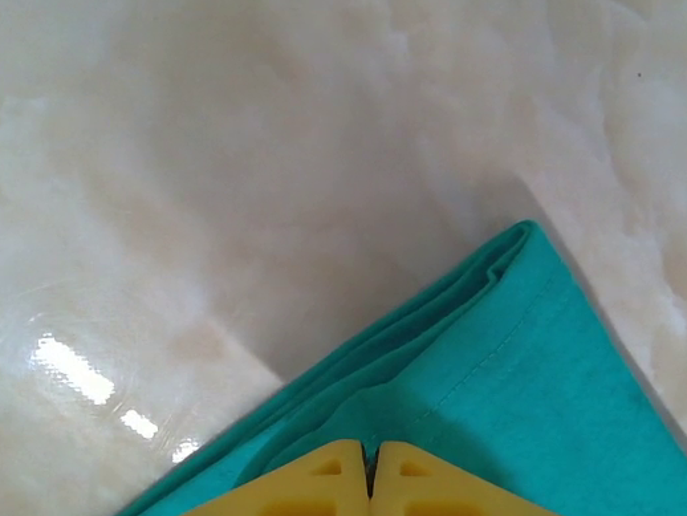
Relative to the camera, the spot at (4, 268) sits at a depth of 12.3 centimetres.
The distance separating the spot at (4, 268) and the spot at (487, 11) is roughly 12.7 centimetres.
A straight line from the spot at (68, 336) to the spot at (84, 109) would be 5.3 centimetres long.
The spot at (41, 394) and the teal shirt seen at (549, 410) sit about 13.0 centimetres from each other.
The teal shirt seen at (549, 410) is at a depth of 13.5 centimetres.
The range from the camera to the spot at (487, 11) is 12.2 centimetres.
